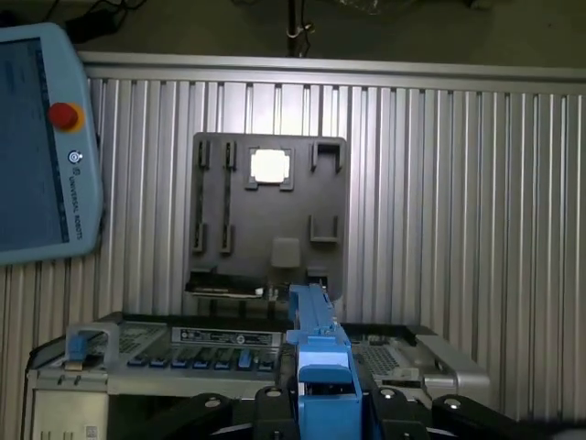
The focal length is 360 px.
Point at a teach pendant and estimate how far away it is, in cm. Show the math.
Position in the image: (42, 146)
Opposite edges: (51, 23), (51, 258)
Apparent size = 258 - 23 = 235 px
True size ≈ 29.5 cm
Distance = focal length · true size / apparent size = 360 · 29.5 / 235 = 45.2 cm
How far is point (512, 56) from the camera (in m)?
1.365
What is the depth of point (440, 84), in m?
0.496
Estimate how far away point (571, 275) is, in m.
0.488
